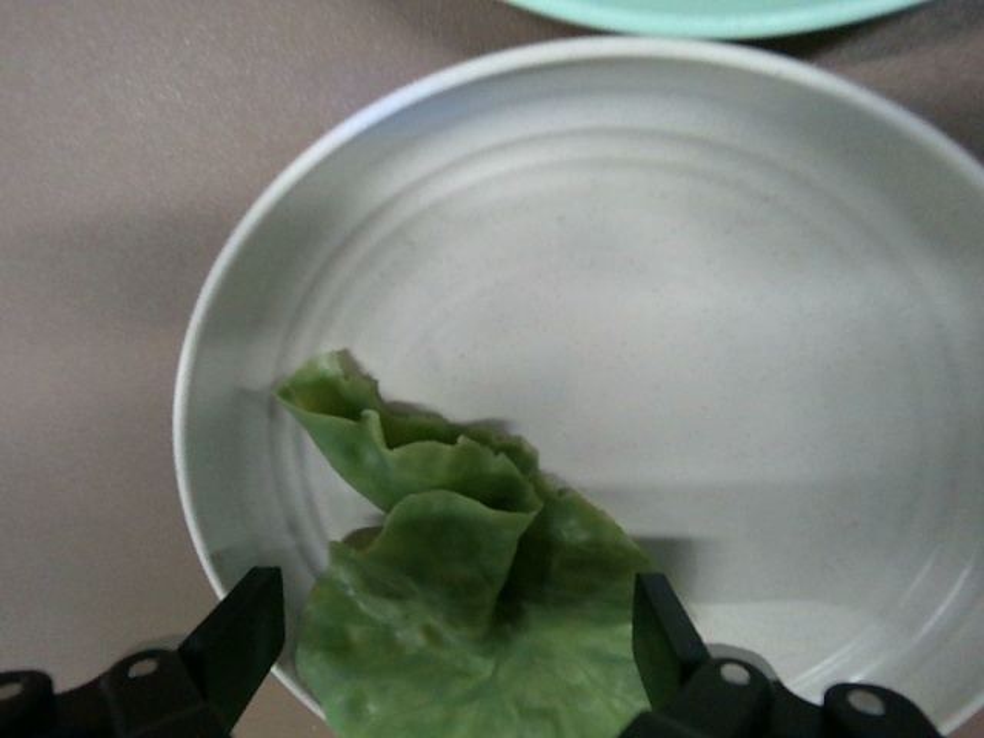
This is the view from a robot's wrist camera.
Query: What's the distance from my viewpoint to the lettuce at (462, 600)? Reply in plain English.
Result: From where the picture was taken, the lettuce at (462, 600) is about 0.147 metres away.
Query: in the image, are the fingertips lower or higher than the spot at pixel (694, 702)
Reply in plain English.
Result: The fingertips are higher in the image.
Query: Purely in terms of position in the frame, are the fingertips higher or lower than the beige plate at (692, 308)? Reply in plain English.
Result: In the frame, the fingertips appear lower than the beige plate at (692, 308).
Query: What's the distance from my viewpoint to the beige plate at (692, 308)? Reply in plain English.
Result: From where the picture was taken, the beige plate at (692, 308) is about 0.130 metres away.
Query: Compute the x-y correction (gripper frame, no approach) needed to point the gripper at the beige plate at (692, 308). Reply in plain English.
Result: The sideways and vertical offset from the gripper's axis to the beige plate at (692, 308) is 0.053 metres to the right and 0.080 metres up.
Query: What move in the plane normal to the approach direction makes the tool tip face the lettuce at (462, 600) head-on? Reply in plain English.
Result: Centering the claw on the lettuce at (462, 600) means moving it 0.002 metres to the right and 0.008 metres up.
